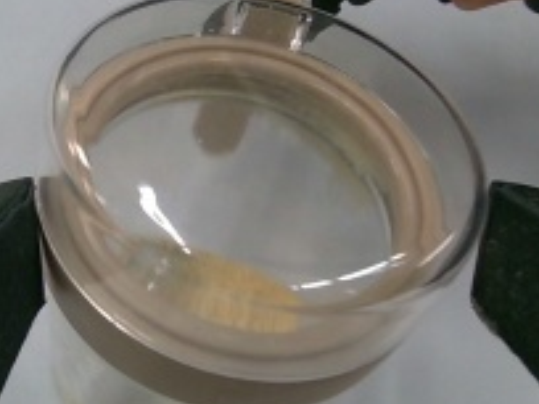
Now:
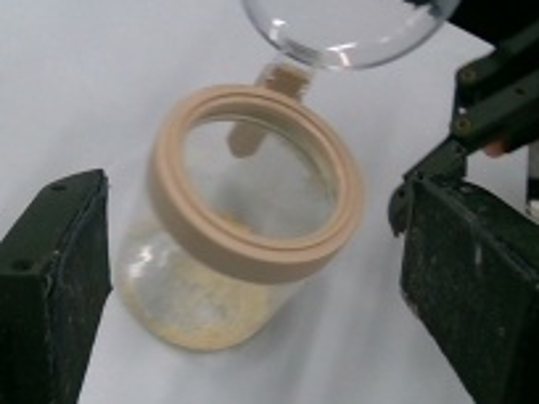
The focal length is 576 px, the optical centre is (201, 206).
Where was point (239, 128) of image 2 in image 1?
[203, 109]
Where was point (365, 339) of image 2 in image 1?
[454, 403]
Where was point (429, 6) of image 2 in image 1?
out of view
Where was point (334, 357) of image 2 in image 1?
out of view
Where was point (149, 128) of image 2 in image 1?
hidden
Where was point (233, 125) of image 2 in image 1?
[193, 107]
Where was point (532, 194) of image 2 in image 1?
out of view
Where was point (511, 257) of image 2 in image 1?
on the gripper
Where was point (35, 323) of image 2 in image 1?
on the gripper
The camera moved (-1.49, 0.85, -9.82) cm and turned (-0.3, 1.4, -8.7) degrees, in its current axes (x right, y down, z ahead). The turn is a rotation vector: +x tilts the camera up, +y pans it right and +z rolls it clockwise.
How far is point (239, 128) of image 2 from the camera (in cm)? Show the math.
Same point in image 1: (203, 109)
Lens distortion: small
Without the rotation = (203, 109) rotated by (0.3, -1.4, 8.7) degrees = (204, 106)
Shift in x = 204 - 239 = -35 px
Pixels from centre = 204 - 201 = 3 px
Depth = (focal length * move right - pixels from centre * move ahead) / shift = (576 * (-1.49) - 3 * (-9.82)) / (-35) = (-858.24 - (-29.46)) / (-35) = -828.78 / (-35) = 23.7 cm
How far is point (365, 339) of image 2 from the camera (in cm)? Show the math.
Same point in image 1: (454, 403)
Lens distortion: small
Without the rotation = (454, 403) rotated by (0.3, -1.4, 8.7) degrees = (405, 432)
Shift in y = 432 - 339 = 93 px
Pixels from centre = 432 - 206 = 226 px
Depth = (focal length * move down - pixels from centre * move ahead) / shift = (576 * 0.85 - 226 * (-9.82)) / 93 = (489.6 - (-2219.32)) / 93 = 2708.92 / 93 = 29.1 cm
